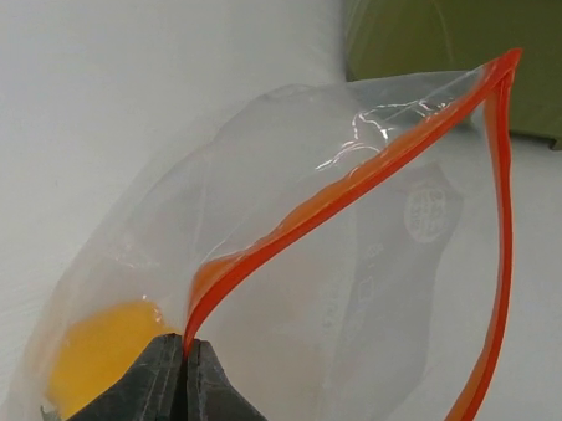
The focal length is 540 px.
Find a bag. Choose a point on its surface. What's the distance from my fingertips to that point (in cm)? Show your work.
Where the fingertips would meet: pixel (186, 348), depth: about 14.9 cm
Bag: pixel (238, 232), depth: about 39.1 cm
Forward = object depth - fingertip depth = 39.1 - 14.9 = 24.2 cm
Right of the fingertips: about 2.9 cm
Down from the fingertips: about -5.7 cm
Total distance = sqrt(forward^2 + right^2 + down^2) = sqrt(24.2^2 + 2.9^2 + (-5.7)^2) = 25.0 cm
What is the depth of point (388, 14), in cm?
37.2
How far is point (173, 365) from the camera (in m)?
0.123
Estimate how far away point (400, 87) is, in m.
0.430
